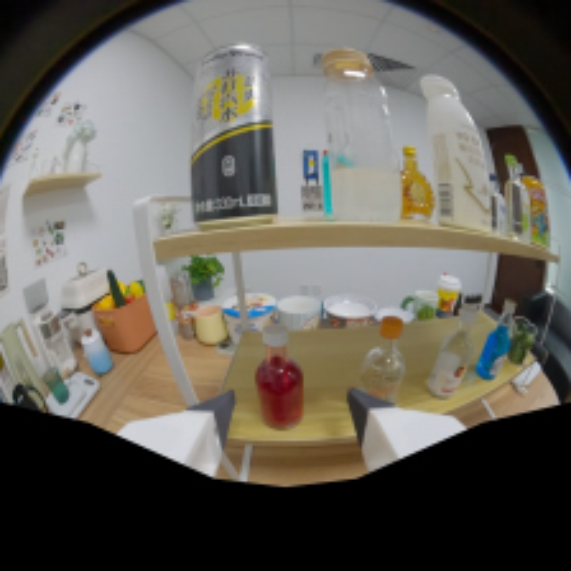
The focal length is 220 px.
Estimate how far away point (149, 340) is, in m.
0.598
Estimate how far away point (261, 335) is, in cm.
33.1
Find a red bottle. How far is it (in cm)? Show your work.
Location: (279, 378)
Endpoints: (256, 375), (302, 375)
Apparent size = 302 − 256 = 46 px
Real size ≈ 3.4 cm
Distance from the camera = focal length × real size / apparent size = 220 × 3.4 / 46 = 16.3 cm
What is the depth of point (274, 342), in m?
0.144
